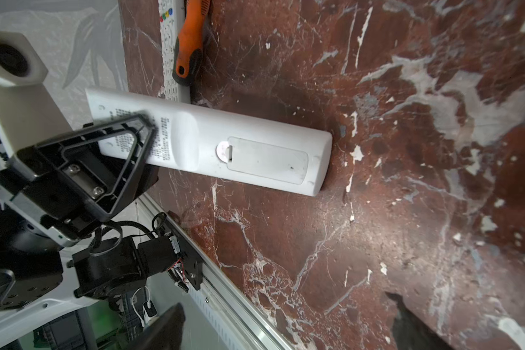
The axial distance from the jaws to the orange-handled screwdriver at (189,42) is 237 millimetres.
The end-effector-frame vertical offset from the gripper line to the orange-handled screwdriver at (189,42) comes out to 122 millimetres up.
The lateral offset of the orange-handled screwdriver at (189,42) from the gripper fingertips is 107 millimetres left.
